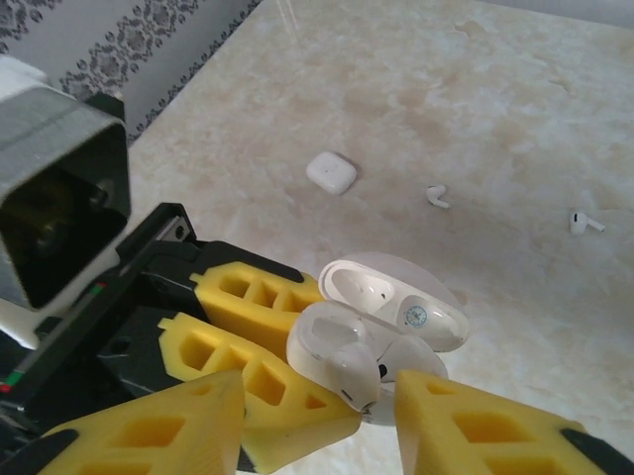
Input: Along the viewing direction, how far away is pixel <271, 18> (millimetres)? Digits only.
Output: 663
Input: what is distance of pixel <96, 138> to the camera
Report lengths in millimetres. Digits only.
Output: 93
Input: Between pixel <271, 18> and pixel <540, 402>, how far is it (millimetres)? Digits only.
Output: 675
